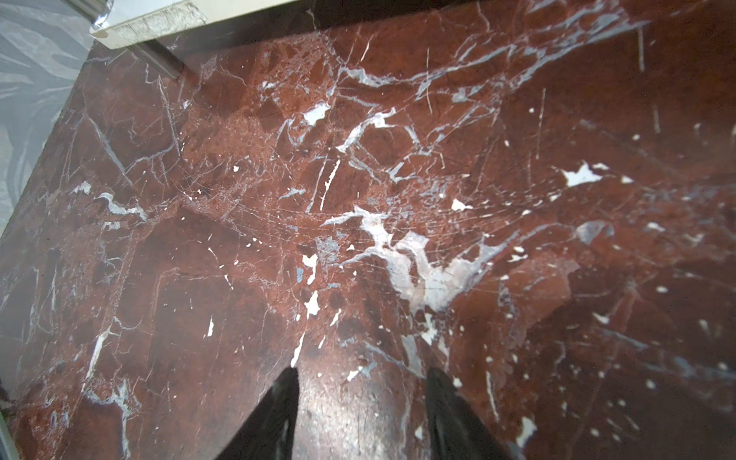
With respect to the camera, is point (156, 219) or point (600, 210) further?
point (156, 219)

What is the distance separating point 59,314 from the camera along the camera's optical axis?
27.2cm

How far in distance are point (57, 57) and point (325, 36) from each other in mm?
616

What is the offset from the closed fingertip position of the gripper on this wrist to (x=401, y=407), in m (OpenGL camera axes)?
(0.021, -0.025, -0.024)

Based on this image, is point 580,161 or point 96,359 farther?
point 96,359

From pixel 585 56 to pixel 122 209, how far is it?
386 millimetres

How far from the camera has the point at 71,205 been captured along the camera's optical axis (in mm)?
326

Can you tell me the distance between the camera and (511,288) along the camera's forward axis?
11.2 centimetres

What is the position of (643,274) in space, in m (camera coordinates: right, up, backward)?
(0.106, -0.015, -0.096)

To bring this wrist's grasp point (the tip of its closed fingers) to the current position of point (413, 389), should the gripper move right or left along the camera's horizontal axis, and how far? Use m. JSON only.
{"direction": "right", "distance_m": 0.026}

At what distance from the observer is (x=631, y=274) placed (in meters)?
0.097

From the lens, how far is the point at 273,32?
232 millimetres

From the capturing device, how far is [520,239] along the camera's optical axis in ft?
0.377

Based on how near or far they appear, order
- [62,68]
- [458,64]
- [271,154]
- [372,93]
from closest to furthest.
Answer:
[458,64] < [372,93] < [271,154] < [62,68]

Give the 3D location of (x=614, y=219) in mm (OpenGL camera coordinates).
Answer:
(102, 5, -103)

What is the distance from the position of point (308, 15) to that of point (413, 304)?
0.762ft

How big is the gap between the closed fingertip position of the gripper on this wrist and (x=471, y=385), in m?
0.052

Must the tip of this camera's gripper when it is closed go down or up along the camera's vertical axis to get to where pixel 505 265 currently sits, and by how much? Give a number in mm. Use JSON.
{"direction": "up", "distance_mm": 37}

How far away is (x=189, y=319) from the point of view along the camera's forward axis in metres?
0.189

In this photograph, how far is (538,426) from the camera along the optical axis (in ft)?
0.321

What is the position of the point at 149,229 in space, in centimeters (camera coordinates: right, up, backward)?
(-19.2, 0.2, -23.9)

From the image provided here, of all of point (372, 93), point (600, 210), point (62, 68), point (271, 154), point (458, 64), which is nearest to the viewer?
point (600, 210)

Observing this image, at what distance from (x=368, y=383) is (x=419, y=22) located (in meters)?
0.203

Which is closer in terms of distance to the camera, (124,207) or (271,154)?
(271,154)

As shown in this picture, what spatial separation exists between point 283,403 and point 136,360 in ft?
0.668

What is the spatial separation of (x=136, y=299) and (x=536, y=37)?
1.082 ft

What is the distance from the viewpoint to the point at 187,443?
6.42 inches
